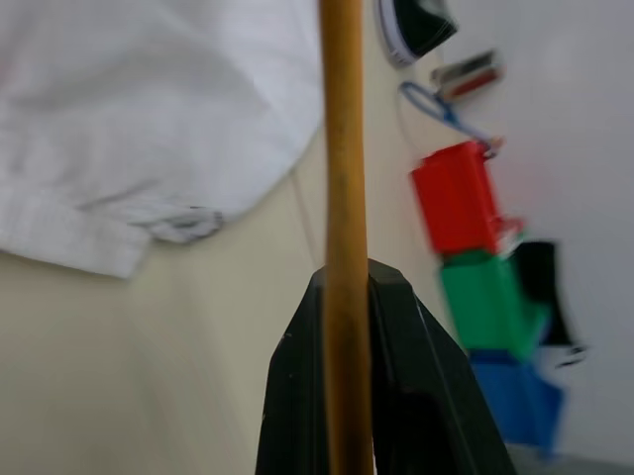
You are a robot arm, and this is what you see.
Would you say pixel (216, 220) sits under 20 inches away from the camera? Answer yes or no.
Yes.

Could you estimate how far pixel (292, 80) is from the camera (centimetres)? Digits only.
29.2

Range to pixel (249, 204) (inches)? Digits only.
9.4

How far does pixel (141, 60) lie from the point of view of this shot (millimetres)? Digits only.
204

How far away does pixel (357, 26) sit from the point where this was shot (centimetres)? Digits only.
6.6

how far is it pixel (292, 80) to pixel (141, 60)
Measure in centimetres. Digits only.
11.9

